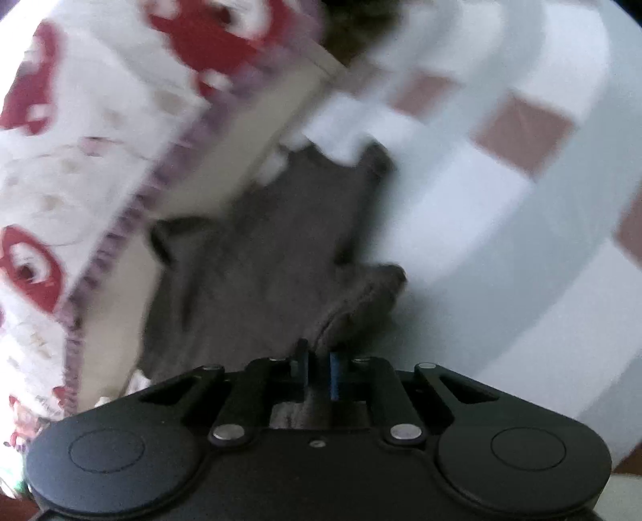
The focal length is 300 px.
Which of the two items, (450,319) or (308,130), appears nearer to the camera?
(450,319)

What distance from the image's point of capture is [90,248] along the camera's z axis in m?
0.463

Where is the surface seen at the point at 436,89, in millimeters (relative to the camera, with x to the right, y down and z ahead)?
(122, -191, 245)

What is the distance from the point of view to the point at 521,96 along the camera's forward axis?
6.60 inches

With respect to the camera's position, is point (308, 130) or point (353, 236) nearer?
point (353, 236)

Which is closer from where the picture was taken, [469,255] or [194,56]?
[469,255]

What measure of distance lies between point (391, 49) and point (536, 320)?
0.420 metres

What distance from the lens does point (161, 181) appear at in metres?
0.421

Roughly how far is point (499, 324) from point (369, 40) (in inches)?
19.68

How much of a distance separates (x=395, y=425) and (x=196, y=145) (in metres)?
0.470

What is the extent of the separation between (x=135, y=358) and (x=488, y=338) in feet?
2.627

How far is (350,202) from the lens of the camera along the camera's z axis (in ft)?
0.824

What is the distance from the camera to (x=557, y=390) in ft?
0.336

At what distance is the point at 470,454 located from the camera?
46mm

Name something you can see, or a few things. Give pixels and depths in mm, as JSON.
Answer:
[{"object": "checked bedsheet", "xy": [501, 192], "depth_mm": 166}]

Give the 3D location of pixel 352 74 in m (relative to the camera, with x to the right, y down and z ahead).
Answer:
(0.057, -0.321, 0.395)

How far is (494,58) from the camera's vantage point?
0.196 metres

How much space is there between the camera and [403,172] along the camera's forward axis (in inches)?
9.52
